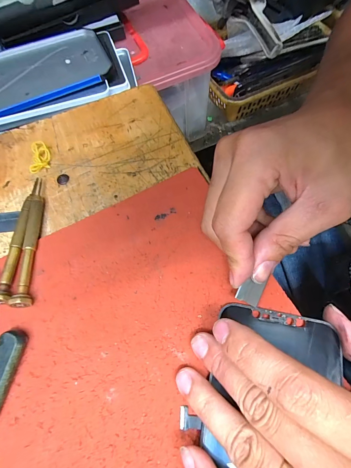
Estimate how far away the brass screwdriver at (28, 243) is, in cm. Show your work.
Edge pixels: (42, 180), (13, 307)
Real size across the line of sight: about 10.0 cm
Apparent size = sqrt((42 - 13)^2 + (307 - 180)^2) = 130 px
Focal length: about 260 px
Distance = focal length * real size / apparent size = 260 * 10.0 / 130 = 20.0 cm
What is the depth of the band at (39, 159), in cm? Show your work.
Edge pixels: (40, 141), (37, 173)
Real size across the line of sight: about 2.9 cm
Apparent size = sqrt((40 - 37)^2 + (173 - 141)^2) = 32 px
Distance = focal length * real size / apparent size = 260 * 2.9 / 32 = 23.6 cm
